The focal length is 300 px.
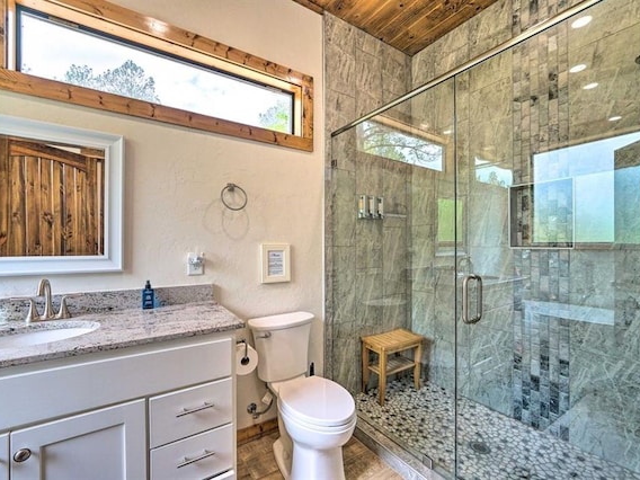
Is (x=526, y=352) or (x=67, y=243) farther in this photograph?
(x=526, y=352)

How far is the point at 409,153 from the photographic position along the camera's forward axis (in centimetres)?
245

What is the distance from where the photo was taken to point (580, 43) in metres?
1.79

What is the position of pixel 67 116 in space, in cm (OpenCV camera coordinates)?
(-118, -58, 142)

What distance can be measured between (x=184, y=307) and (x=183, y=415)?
1.80ft

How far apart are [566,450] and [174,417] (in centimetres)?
214

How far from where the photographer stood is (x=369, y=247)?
241 cm

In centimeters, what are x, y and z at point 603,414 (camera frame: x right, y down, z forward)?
(158, 97, 171)

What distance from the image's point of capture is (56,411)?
3.27 feet

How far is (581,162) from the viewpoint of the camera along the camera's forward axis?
5.99 feet

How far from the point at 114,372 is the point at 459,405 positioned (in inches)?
85.1

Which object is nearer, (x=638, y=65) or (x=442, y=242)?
(x=638, y=65)

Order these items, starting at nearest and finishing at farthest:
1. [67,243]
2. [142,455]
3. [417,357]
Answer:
[142,455], [67,243], [417,357]

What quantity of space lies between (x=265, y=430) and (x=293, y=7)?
2.82 m

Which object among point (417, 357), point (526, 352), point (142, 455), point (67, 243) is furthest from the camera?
point (417, 357)

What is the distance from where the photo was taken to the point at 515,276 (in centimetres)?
209

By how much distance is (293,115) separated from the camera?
7.09 feet

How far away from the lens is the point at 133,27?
1574 millimetres

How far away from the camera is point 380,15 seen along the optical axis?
2.24 m

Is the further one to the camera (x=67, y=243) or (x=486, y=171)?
(x=486, y=171)

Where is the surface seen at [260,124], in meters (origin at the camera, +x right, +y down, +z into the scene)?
(-0.39, -0.76, 2.01)

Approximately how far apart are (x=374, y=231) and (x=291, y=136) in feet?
3.14

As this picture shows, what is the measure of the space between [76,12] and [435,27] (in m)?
2.35
